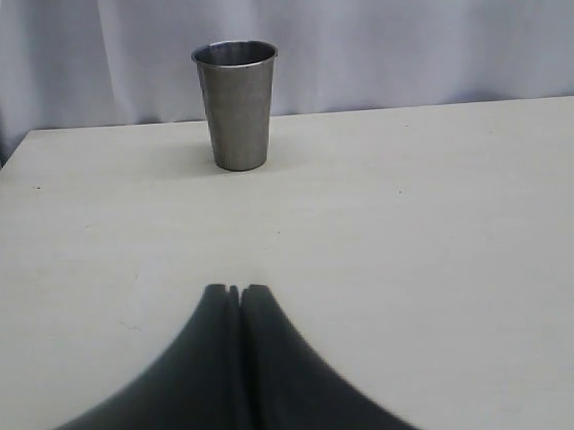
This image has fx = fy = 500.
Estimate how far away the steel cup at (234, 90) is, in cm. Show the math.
Physical size ≈ 14.5 cm
Endpoints: (234, 41), (234, 171)
Apparent size = 171 − 41 = 130 px
Distance = focal length × physical size ÷ apparent size = 500 × 14.5 ÷ 130 = 55.8 cm
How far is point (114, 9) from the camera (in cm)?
60.6
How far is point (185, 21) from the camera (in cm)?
62.0
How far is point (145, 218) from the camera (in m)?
0.494
